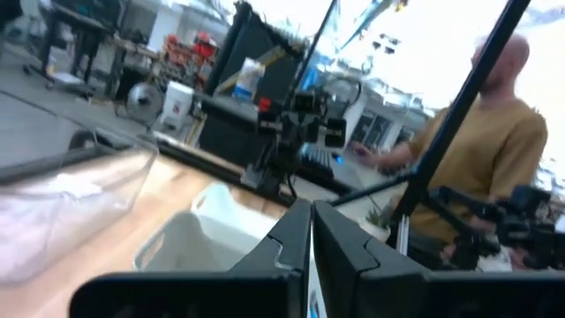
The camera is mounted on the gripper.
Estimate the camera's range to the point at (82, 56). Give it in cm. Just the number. 340.1
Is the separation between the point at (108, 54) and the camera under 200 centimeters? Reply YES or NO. NO
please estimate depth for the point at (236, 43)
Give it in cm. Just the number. 108.8
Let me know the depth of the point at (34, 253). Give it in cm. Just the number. 28.1
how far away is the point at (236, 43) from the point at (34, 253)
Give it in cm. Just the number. 97.4
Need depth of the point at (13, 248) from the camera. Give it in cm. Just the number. 27.5
